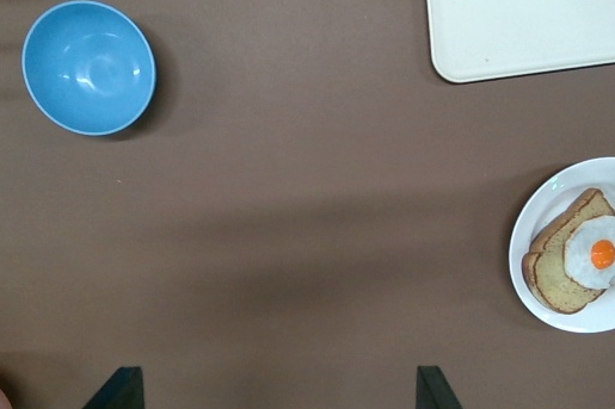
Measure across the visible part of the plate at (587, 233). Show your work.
Real size ≈ 22.2 cm
Edge pixels: (567, 331), (604, 158)
Size in the image = √((604 − 567)² + (331 − 158)²) = 177 px
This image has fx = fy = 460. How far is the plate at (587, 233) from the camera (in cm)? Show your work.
Depth = focal length × real size / size in the image = 460 × 22.2 / 177 = 57.7 cm
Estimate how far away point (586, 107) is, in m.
0.550
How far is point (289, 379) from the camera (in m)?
0.608
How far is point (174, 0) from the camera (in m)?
0.512
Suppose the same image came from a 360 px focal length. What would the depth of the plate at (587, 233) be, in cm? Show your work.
Depth = focal length × real size / size in the image = 360 × 22.2 / 177 = 45.2 cm
